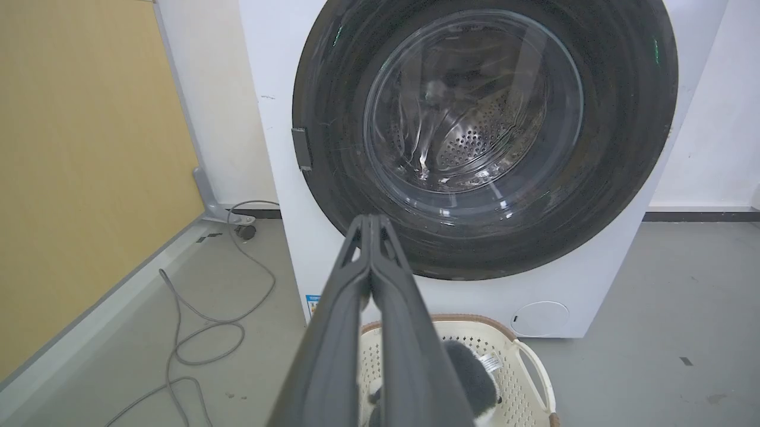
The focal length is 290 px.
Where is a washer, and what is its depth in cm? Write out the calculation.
Pixel: (468, 116)
Opposite edges: (272, 168), (662, 168)
Size in the image = 662 − 272 = 390 px
Real size ≈ 60.2 cm
Distance from the camera = focal length × real size ÷ size in the image = 290 × 60.2 ÷ 390 = 44.8 cm
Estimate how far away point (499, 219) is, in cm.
47.8
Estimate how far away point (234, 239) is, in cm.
108.3
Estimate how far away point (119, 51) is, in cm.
72.9
